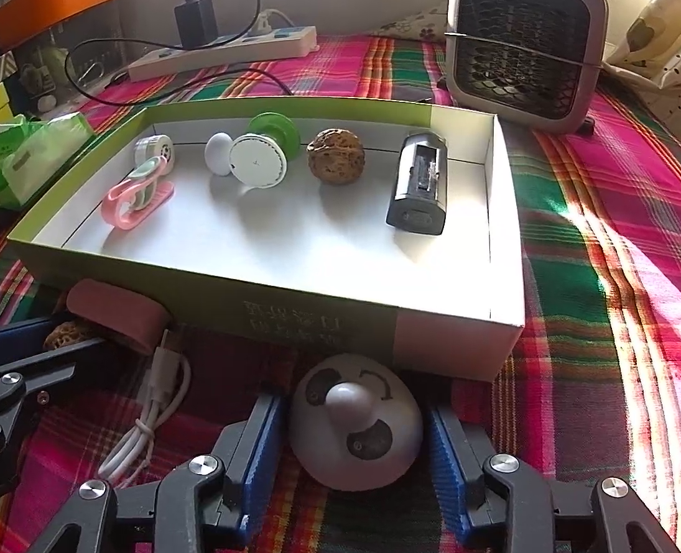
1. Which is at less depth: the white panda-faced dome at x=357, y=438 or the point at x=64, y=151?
In the depth comparison of the white panda-faced dome at x=357, y=438 and the point at x=64, y=151, the closer one is the white panda-faced dome at x=357, y=438.
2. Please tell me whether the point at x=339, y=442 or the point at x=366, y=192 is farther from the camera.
Ranking the point at x=339, y=442 and the point at x=366, y=192 by depth, the farther comes out as the point at x=366, y=192.
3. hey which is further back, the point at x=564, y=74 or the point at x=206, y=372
Depth comparison of the point at x=564, y=74 and the point at x=206, y=372: the farther is the point at x=564, y=74.
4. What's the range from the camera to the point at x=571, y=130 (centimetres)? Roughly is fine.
From the lens, the point at x=571, y=130 is about 23 cm away.
